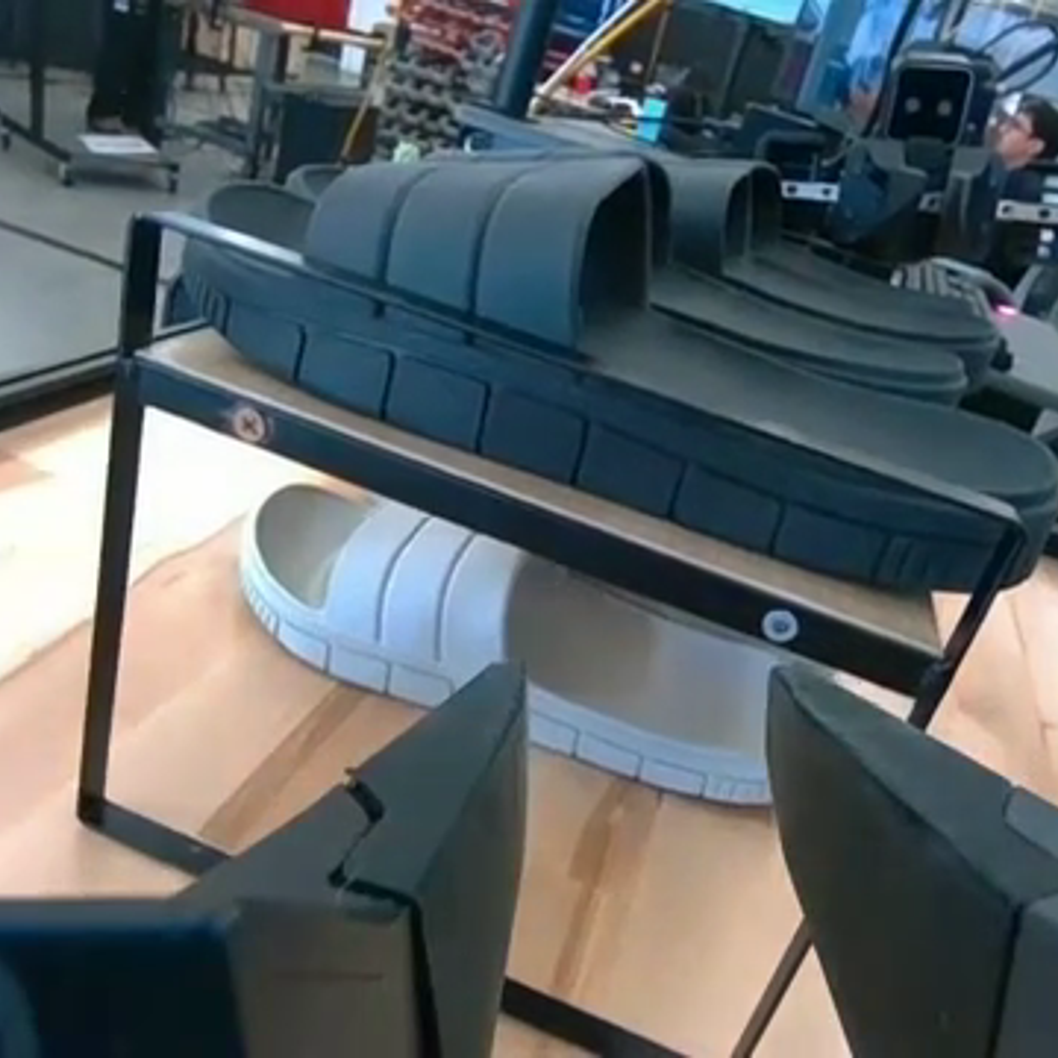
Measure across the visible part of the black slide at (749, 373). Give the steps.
Physical size ≈ 18.5 cm
Endpoints: (310, 221), (1057, 480)
Apparent size = sqrt((1057 - 310)^2 + (480 - 221)^2) = 791 px
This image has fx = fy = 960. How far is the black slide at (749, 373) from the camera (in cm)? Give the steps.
Distance from the camera = focal length * physical size / apparent size = 960 * 18.5 / 791 = 22.5 cm
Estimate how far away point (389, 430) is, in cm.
22.3
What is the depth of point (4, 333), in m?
2.262
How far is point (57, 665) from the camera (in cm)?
34.8
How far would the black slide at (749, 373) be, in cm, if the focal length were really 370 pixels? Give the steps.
Distance from the camera = focal length * physical size / apparent size = 370 * 18.5 / 791 = 8.7 cm
